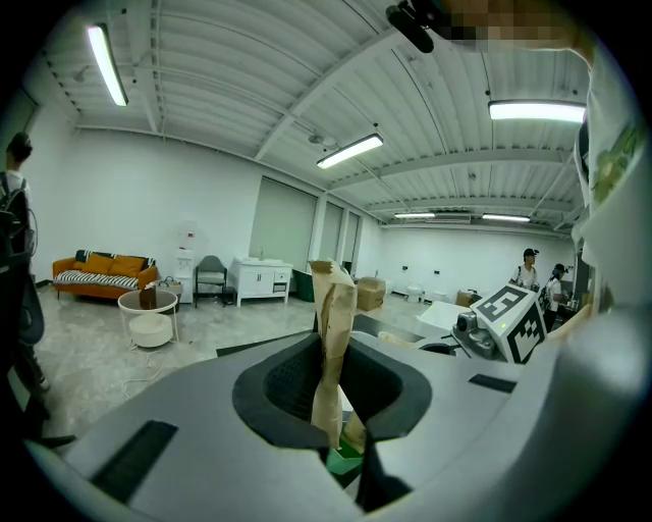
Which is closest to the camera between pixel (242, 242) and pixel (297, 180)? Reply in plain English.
Of pixel (242, 242) and pixel (297, 180), the shallower in depth is pixel (242, 242).

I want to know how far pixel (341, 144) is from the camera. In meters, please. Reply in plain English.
The estimated depth of pixel (341, 144) from the camera is 2.4 m.

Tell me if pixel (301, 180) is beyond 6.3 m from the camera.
Nope

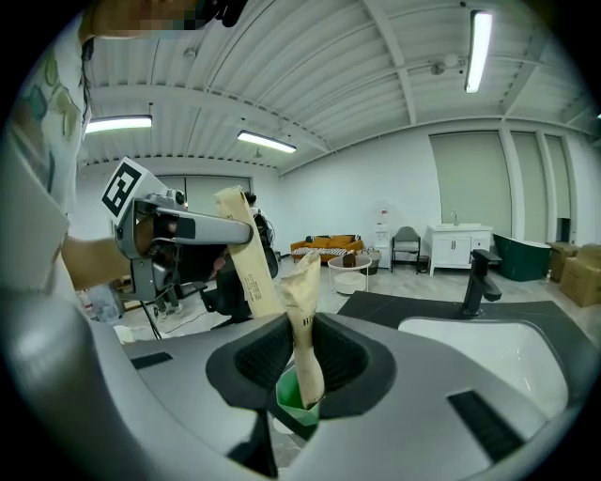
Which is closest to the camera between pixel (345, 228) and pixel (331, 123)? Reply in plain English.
Of pixel (345, 228) and pixel (331, 123), the shallower in depth is pixel (331, 123).

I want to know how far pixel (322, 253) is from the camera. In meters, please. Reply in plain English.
The estimated depth of pixel (322, 253) from the camera is 3.5 m.

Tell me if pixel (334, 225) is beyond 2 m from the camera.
Yep

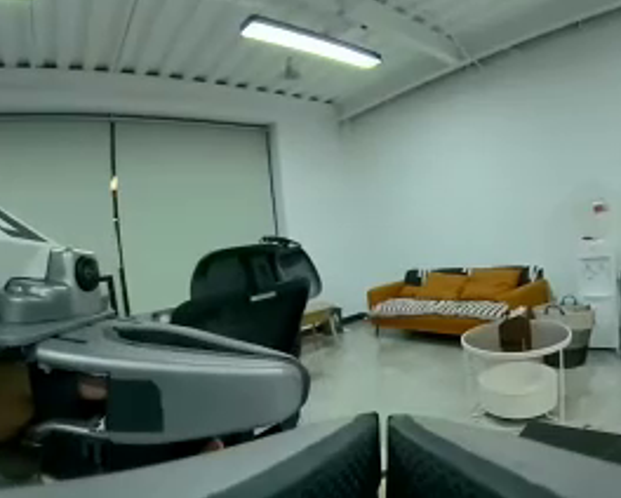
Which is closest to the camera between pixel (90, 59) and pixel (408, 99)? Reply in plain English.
Of pixel (90, 59) and pixel (408, 99), the shallower in depth is pixel (90, 59).

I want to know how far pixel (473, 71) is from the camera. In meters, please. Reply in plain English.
The estimated depth of pixel (473, 71) from the camera is 3.4 m.

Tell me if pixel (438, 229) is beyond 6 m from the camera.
Nope

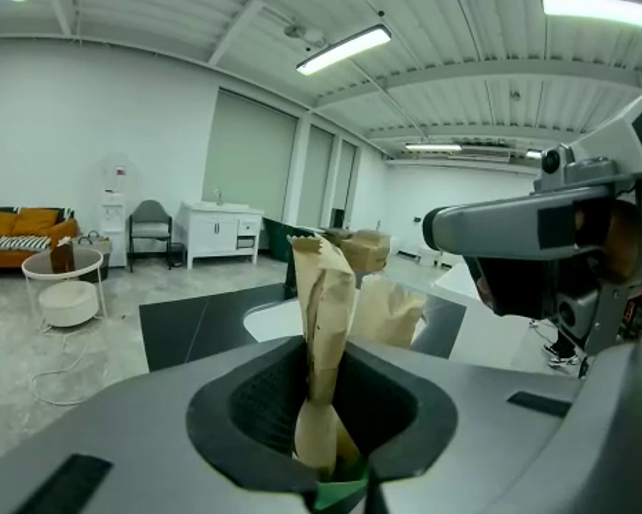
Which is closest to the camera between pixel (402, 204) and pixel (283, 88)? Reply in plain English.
Of pixel (402, 204) and pixel (283, 88), the shallower in depth is pixel (283, 88).

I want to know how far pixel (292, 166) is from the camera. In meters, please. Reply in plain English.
The estimated depth of pixel (292, 166) from the camera is 4.0 m.

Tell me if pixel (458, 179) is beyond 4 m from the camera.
Yep

